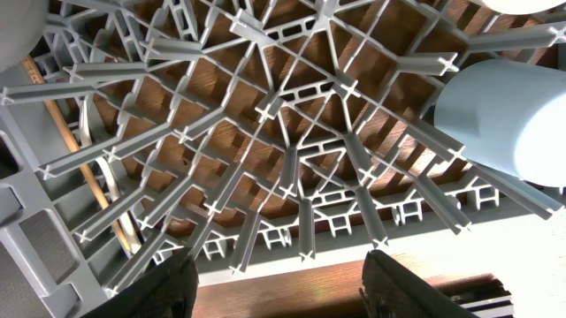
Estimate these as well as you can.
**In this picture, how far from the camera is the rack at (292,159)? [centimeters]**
about 23.0 cm

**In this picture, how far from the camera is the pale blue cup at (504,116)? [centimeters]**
about 15.9 cm

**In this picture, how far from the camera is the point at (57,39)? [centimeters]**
about 23.4 cm

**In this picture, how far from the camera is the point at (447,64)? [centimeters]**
about 14.5 cm

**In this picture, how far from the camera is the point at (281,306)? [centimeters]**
about 33.5 cm

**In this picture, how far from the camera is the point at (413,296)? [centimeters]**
about 6.4 cm

